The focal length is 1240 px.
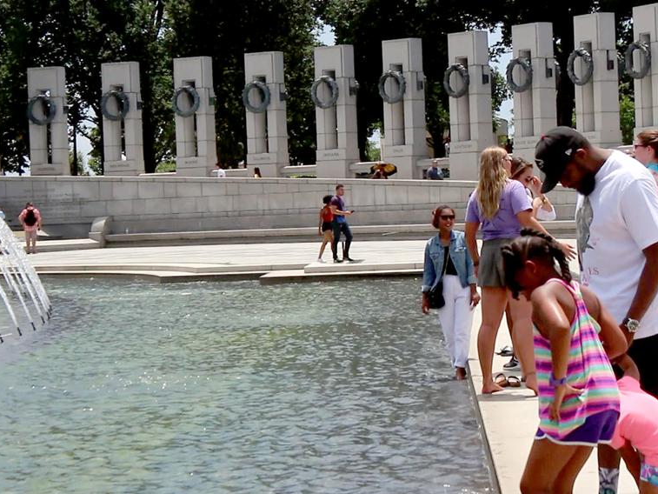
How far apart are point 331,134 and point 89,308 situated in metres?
20.4

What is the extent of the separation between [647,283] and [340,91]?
3091 centimetres

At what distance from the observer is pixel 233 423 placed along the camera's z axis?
26.6ft

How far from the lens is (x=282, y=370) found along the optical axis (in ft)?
33.9

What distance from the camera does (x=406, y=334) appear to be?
12475 millimetres

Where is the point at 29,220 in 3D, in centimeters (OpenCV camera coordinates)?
(-743, -66, 3085)

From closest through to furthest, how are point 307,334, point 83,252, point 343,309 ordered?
point 307,334, point 343,309, point 83,252

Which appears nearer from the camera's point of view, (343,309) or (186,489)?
(186,489)

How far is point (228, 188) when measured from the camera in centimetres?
3491

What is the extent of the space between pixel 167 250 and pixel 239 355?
63.8 feet

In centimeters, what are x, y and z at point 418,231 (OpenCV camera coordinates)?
(225, -38, 3110)

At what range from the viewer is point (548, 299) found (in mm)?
4471

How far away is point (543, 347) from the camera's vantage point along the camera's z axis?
458cm

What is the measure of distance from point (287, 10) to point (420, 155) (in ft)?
66.1

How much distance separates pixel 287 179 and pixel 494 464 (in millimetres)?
28358

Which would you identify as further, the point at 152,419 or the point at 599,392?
the point at 152,419

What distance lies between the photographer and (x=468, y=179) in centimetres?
3408

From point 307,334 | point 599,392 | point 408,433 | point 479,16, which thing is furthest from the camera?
point 479,16

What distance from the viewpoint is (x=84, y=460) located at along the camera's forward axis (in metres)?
7.23

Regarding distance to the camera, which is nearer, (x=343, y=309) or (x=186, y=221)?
(x=343, y=309)

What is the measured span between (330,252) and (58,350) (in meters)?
14.3

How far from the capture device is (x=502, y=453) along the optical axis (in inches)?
251

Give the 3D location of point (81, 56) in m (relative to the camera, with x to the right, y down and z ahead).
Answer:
(-10.74, -8.23, 53.80)
